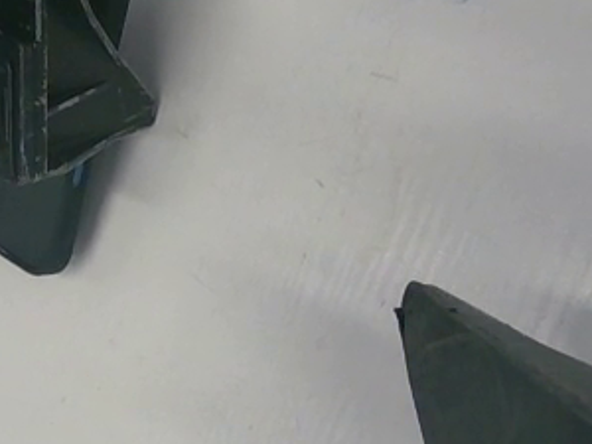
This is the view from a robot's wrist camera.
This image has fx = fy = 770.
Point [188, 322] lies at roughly 0.296 metres from the camera.
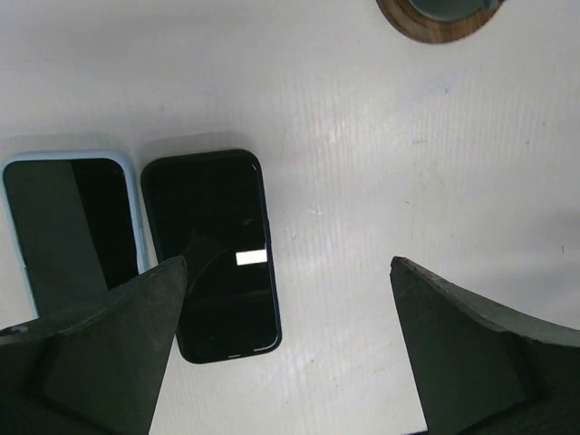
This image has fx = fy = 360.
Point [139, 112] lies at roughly 0.209 metres from the camera.
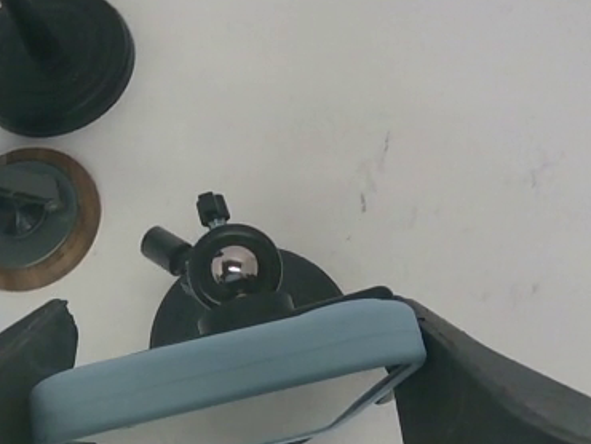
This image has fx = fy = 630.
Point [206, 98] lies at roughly 0.403 metres from the camera.
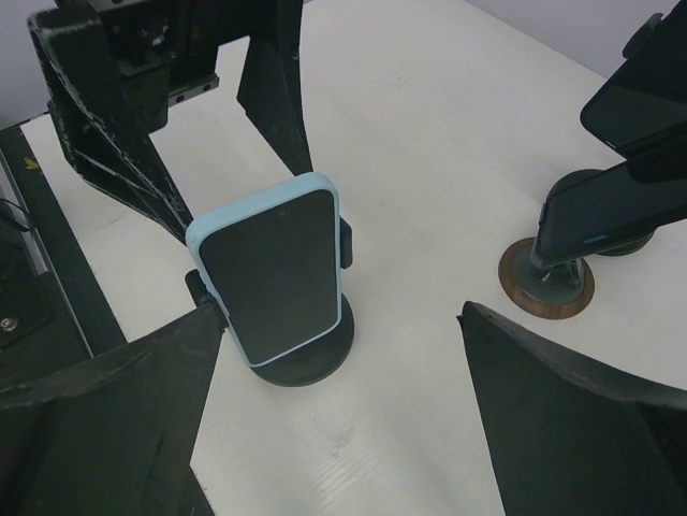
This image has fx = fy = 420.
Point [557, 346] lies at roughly 0.101 metres from the camera.
